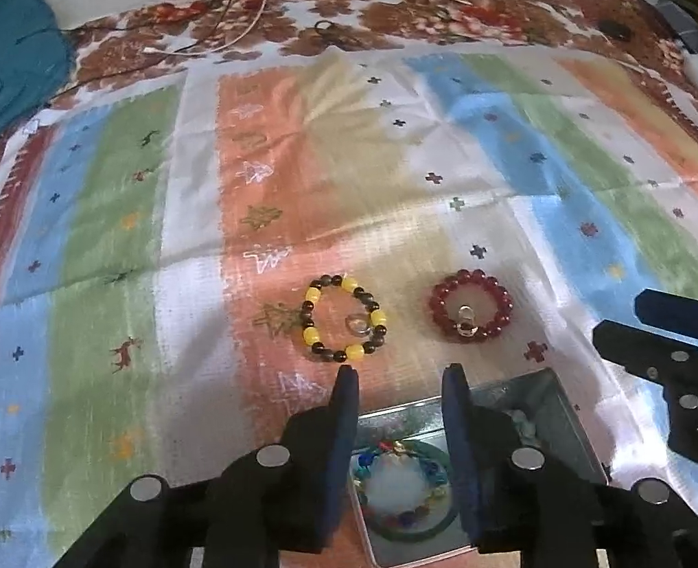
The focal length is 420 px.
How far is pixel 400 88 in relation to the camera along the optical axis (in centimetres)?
57.4

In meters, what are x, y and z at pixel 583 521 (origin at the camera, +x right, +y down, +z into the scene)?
(0.040, 0.042, 0.057)

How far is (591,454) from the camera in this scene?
0.207 meters

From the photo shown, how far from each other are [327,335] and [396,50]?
0.582 m

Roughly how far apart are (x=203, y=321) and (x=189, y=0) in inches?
33.53

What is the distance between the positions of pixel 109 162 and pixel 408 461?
50.0 centimetres

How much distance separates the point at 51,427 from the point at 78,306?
4.66 inches

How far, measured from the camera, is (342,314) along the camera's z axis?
1.153 feet

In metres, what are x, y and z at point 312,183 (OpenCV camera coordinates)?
(-0.040, -0.107, 0.445)

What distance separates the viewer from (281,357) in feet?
1.053

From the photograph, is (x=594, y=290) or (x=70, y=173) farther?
(x=70, y=173)

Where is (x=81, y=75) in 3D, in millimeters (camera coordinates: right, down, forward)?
(-552, -405, 645)

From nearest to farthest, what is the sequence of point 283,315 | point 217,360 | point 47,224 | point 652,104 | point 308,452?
point 308,452 → point 217,360 → point 283,315 → point 47,224 → point 652,104

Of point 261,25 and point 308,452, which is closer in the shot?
point 308,452

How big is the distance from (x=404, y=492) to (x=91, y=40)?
3.316 feet

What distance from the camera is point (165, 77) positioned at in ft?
2.013

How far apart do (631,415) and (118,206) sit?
0.547 meters

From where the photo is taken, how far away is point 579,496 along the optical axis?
0.207 ft

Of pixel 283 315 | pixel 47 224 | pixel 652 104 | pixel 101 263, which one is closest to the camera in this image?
pixel 283 315

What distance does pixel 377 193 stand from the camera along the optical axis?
428mm

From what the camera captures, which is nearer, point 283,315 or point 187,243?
point 283,315

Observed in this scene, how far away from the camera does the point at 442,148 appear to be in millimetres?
480

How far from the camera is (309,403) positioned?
0.301 m
